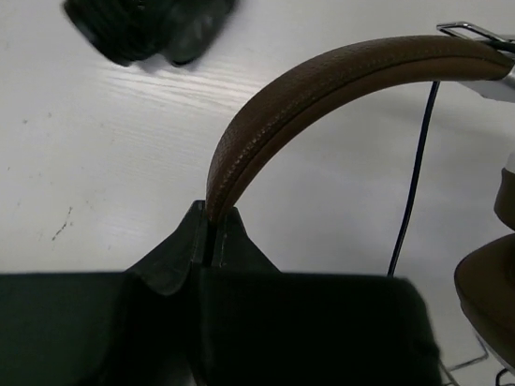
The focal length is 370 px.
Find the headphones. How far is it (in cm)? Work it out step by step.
Pixel: (173, 17)
Opposite edges: (64, 4), (233, 4)
Apparent size = 233 - 64 = 169 px
True size ≈ 12.3 cm
Depth = focal length · true size / apparent size = 370 · 12.3 / 169 = 26.9 cm
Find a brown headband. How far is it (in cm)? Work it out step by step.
Pixel: (338, 77)
Opposite edges: (210, 167), (463, 39)
Apparent size = √((463 - 210)² + (167 - 39)²) = 284 px
True size ≈ 8.9 cm
Depth = focal length · true size / apparent size = 370 · 8.9 / 284 = 11.6 cm
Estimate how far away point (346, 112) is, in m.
0.309
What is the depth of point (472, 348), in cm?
32.8
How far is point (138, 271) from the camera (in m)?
0.081
